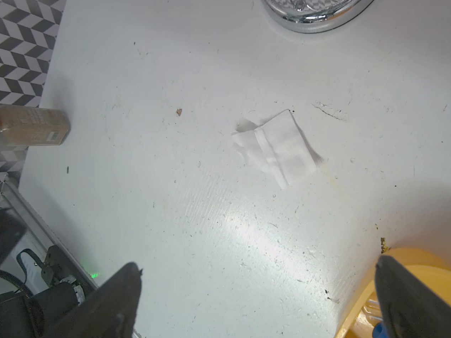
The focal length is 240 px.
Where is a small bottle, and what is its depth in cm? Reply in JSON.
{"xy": [31, 126], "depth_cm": 39.6}
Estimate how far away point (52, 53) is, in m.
0.516
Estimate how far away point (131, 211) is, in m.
0.372
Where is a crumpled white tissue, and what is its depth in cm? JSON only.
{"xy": [278, 147], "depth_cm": 27.6}
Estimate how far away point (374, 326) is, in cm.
23.2
